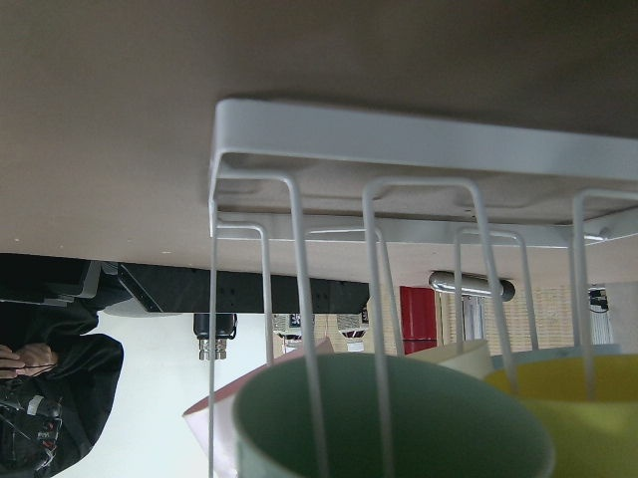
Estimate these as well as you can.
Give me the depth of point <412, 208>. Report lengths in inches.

9.6

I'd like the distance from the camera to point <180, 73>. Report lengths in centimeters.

11.1

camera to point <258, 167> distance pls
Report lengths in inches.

6.5

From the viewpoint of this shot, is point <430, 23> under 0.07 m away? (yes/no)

No

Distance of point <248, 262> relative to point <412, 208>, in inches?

9.8

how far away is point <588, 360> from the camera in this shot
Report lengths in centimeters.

16.5

